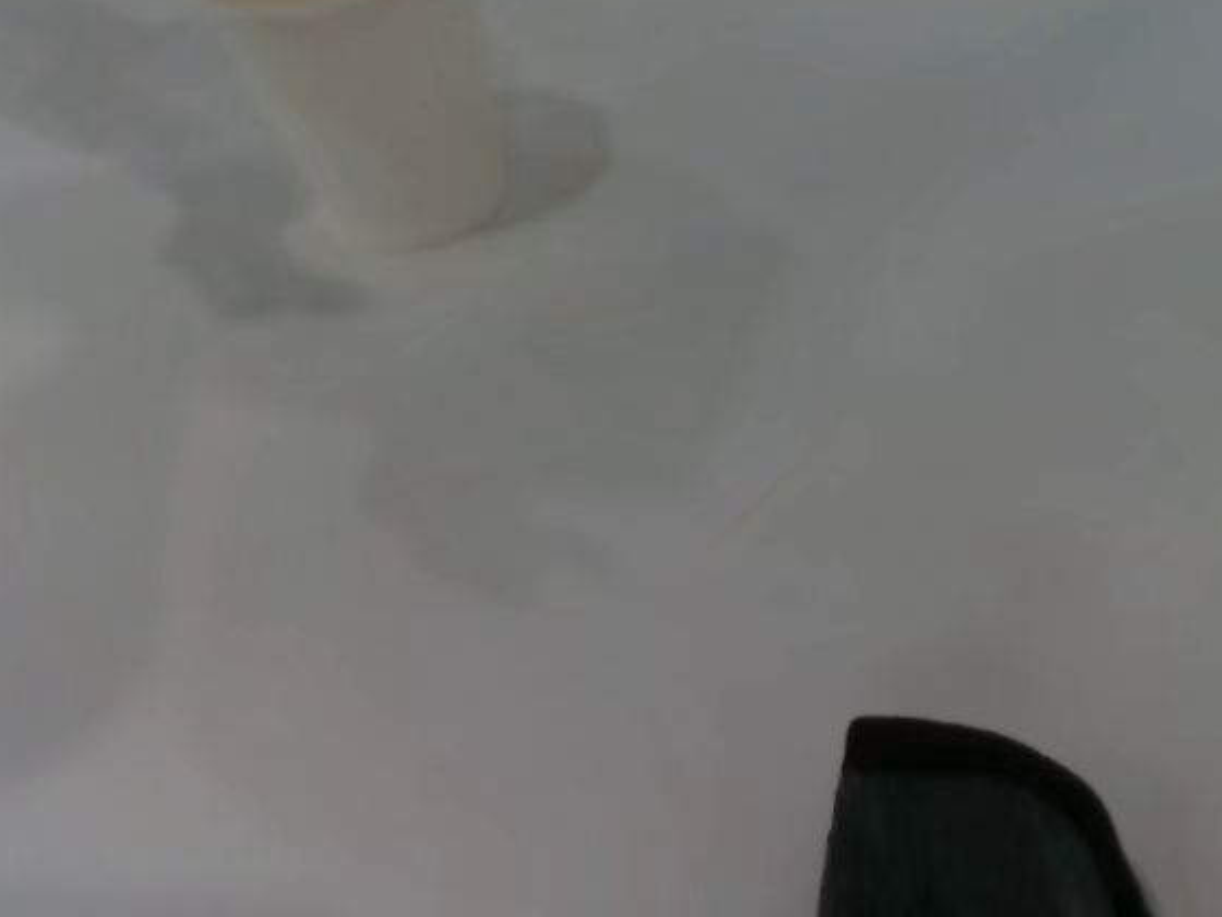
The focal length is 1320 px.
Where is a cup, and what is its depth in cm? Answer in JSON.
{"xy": [365, 53], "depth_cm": 33.4}
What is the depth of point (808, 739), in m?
0.261
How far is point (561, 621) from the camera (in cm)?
28.9
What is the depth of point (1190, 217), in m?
0.356
